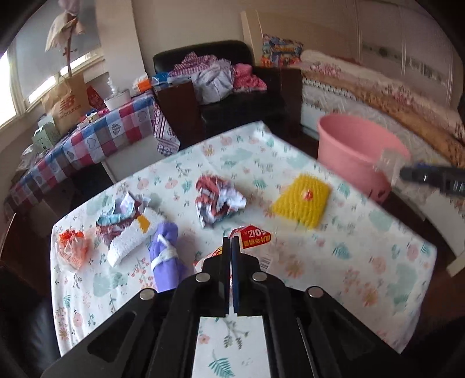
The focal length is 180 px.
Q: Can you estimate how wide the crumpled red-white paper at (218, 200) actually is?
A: About 5.2cm.
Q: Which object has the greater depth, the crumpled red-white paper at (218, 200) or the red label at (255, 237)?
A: The crumpled red-white paper.
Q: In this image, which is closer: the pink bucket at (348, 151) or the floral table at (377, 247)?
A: The floral table.
